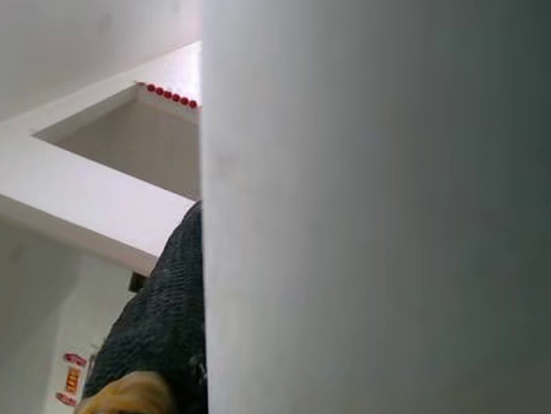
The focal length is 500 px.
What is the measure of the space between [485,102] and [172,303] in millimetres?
50

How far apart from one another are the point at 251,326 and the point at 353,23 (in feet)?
0.142

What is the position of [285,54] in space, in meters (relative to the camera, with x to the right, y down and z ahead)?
(0.002, -0.023, 0.074)

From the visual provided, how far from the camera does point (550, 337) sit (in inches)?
2.20

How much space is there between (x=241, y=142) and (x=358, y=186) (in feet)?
0.048

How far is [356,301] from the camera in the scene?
2.21 inches

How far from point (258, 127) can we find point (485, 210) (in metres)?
0.030

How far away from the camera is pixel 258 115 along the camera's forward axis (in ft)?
0.228

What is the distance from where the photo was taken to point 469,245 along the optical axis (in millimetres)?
53

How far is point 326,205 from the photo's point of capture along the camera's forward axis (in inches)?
2.09

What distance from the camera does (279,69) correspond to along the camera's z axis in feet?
0.242

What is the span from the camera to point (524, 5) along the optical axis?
6.4cm

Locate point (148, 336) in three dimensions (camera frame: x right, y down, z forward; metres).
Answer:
(-0.016, 0.017, 0.066)

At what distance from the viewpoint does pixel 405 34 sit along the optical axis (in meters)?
0.067

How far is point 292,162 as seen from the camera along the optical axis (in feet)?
0.230

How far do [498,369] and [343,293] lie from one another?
0.019 metres

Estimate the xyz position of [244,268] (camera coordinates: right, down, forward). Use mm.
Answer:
(-4, 7, 61)
